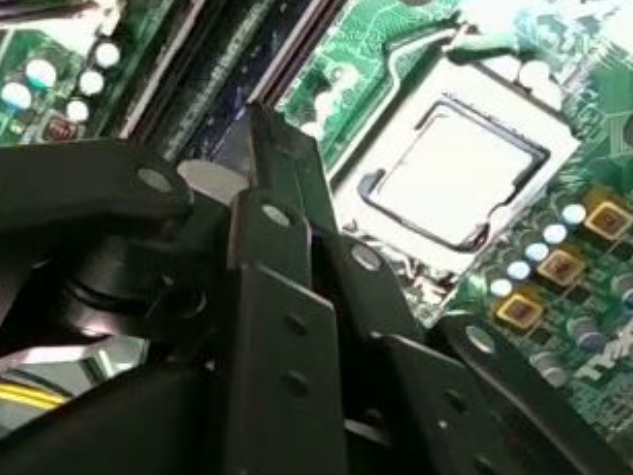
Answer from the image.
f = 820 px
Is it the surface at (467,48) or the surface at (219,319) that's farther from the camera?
the surface at (467,48)
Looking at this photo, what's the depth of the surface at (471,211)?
23.1 cm
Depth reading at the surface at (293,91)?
21.6 cm
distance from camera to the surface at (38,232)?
9.4 cm
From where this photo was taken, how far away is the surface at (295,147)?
15.7 cm
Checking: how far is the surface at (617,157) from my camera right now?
23.1 cm
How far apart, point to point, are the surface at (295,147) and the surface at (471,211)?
8.7 cm
